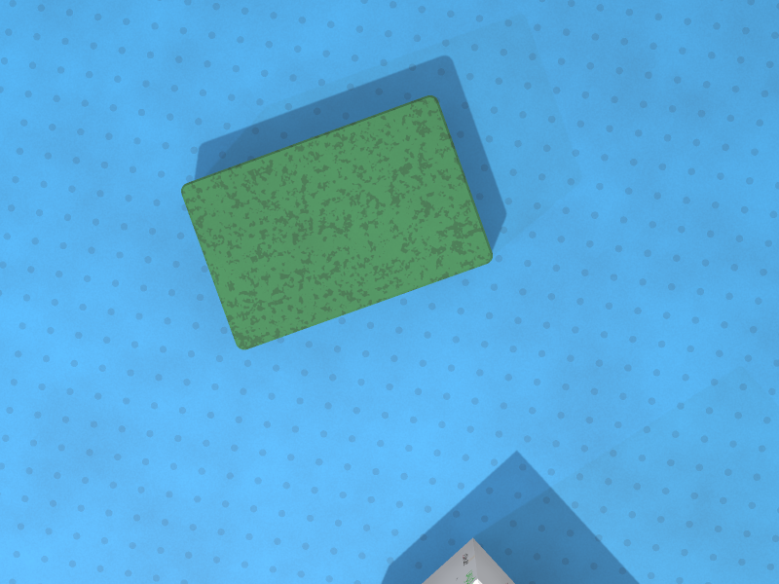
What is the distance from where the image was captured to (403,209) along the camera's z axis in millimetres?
571

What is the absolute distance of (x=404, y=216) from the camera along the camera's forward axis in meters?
0.571

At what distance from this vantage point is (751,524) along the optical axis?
599 millimetres

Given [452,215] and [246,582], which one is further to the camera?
[246,582]

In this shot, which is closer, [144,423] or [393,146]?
[393,146]

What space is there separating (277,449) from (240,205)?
10.8cm

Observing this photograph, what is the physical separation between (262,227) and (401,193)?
0.191 feet

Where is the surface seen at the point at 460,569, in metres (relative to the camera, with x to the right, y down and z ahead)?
(0.028, 0.112, 0.568)

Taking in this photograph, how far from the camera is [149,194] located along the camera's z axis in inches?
23.68

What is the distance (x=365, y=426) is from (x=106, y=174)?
0.154 metres

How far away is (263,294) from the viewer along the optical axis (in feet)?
1.883

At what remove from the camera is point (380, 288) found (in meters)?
0.572

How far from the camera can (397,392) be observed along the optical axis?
0.602 meters

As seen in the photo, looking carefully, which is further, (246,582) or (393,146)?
(246,582)

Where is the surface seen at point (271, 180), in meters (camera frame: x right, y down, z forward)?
(-0.048, -0.045, 0.572)

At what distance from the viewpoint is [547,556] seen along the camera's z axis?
23.72 inches

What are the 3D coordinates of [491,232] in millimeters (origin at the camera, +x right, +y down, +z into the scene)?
(43, -25, 597)

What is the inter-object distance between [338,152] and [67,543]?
0.679ft

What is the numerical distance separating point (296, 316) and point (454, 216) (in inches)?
2.99

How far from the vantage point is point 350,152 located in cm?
57.0

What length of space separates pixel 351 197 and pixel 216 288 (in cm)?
6.6
